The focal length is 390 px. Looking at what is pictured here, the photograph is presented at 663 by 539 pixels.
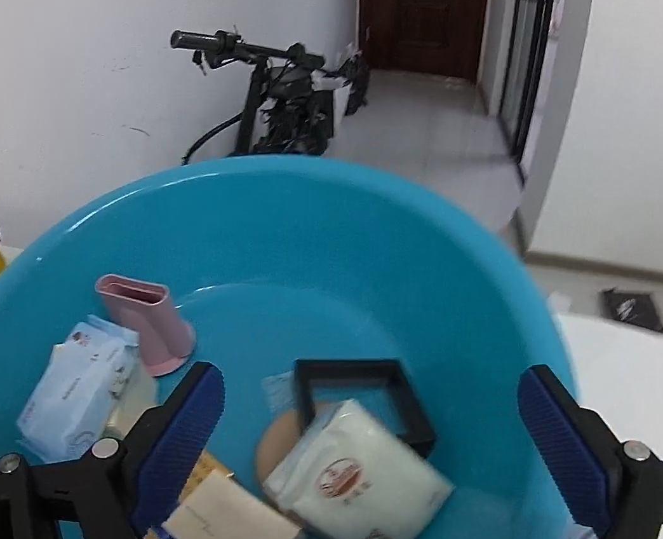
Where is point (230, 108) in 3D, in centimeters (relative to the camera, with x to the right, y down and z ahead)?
(-42.3, -65.3, 147.3)

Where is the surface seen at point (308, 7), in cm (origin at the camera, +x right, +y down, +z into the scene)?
(-17.3, -159.0, 199.8)

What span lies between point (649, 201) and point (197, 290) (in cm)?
154.5

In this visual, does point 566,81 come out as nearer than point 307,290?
No

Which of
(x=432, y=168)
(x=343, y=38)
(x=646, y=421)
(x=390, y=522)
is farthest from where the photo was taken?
(x=343, y=38)

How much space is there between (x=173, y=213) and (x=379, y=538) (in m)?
0.26

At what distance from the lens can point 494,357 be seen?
0.18 m

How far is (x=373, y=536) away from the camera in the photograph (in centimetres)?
14.4

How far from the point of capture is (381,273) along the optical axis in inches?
10.23

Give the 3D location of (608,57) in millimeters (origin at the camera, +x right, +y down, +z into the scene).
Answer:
(840, -658, 849)

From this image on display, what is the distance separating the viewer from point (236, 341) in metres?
0.28

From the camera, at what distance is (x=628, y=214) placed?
1163 mm

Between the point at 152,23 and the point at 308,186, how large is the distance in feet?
3.38

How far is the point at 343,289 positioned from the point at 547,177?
1279 millimetres

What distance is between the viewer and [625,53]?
813 millimetres

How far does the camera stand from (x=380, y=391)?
22.4cm

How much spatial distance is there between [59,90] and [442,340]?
93.7cm

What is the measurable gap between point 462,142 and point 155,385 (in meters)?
2.45

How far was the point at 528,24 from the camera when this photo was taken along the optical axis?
5.902 feet

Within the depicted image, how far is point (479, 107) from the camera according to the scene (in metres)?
2.87

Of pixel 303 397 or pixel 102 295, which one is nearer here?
pixel 303 397

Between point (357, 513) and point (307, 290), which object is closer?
point (357, 513)

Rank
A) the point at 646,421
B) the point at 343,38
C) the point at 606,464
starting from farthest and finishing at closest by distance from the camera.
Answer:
the point at 343,38 → the point at 646,421 → the point at 606,464
